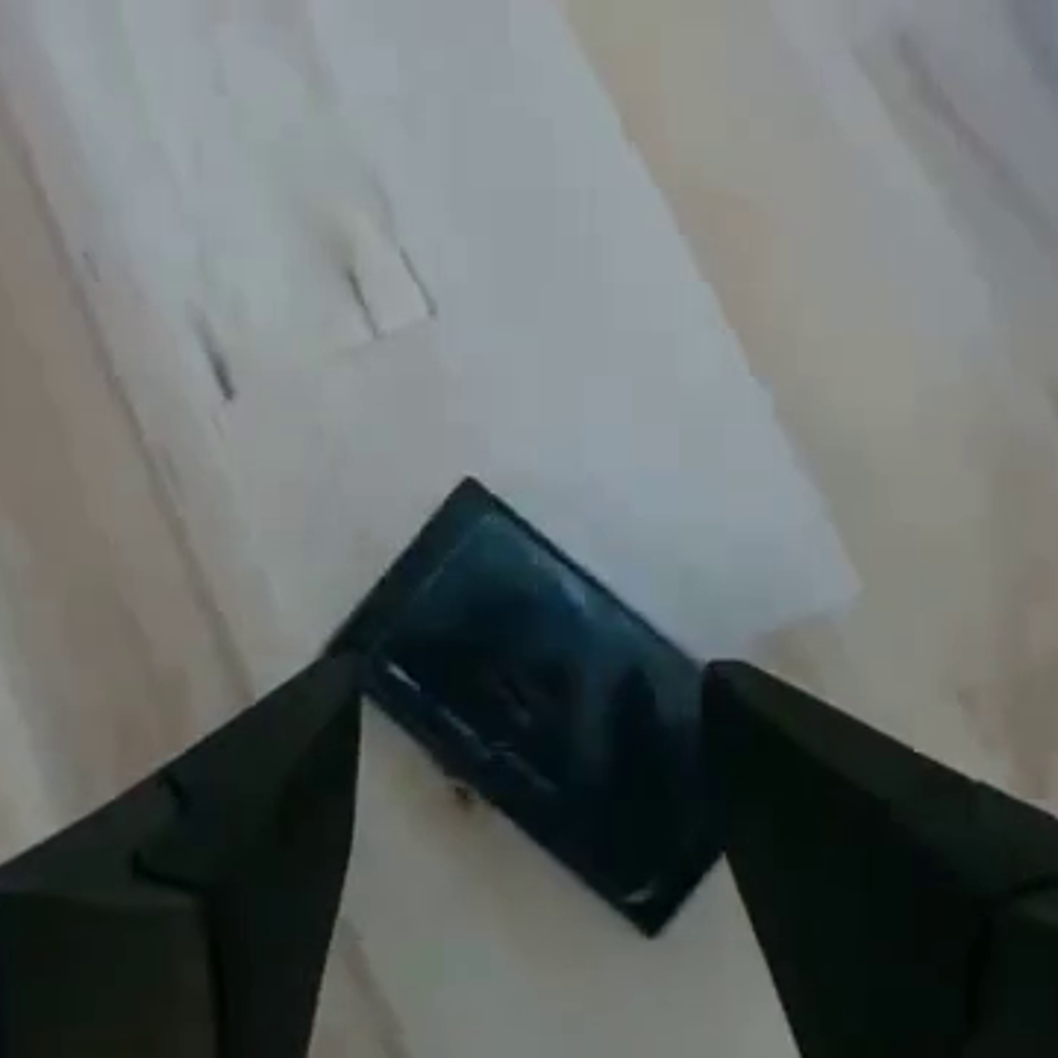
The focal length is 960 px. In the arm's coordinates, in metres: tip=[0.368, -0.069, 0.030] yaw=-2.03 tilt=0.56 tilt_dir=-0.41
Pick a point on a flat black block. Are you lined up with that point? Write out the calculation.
Flat black block: pixel (539, 733)
Spot straight below the gripper: (527, 703)
Offset right in the picture ≈ 0.002 m
Offset up in the picture ≈ -0.004 m
Picture right, in the arm's axes = (cos(yaw), sin(yaw)) = (cos(-2.03), sin(-2.03)) = (-0.443, -0.896)
Picture up, in the arm's axes = (-sin(yaw), cos(yaw)) = (0.896, -0.443)
Move = offset right × picture right + offset up × picture up = 0.002 × (-0.443, -0.896) + (-0.004) × (0.896, -0.443) = (-0.004, 0.000) m
Target = tip + move = (0.368, -0.069) + (-0.004, 0.000) = (0.364, -0.069) m
Distance to move = √((-0.004)² + 0.000²) = 0.004 m
Lined up (within 0.02 m)? 0.004 < 0.02, so yes
